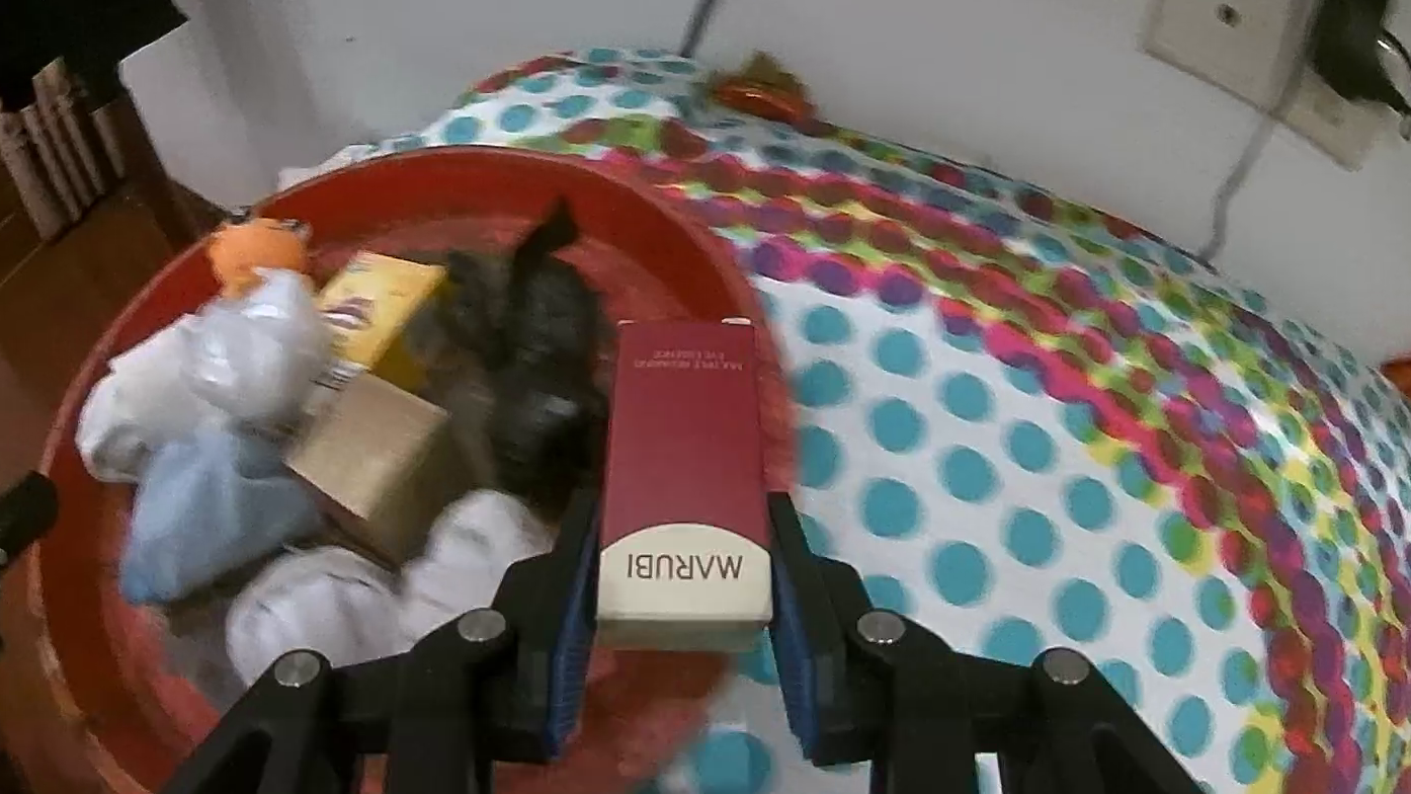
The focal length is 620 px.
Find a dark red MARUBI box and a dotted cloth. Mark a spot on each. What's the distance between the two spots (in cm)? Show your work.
Dark red MARUBI box: pixel (685, 443), depth ≈ 10.9 cm
Dotted cloth: pixel (1045, 453), depth ≈ 21.6 cm
Offset across the image ≈ 14.8 cm
Depth offset = 21.6 - 10.9 = 10.7 cm
Distance = √(offset across the image² + depth offset²) = √(14.8² + 10.7²) = 18.3 cm
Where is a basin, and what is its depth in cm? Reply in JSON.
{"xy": [447, 167], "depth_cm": 30.5}
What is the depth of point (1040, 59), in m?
0.29
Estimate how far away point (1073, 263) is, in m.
0.29
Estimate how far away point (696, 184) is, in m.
0.33
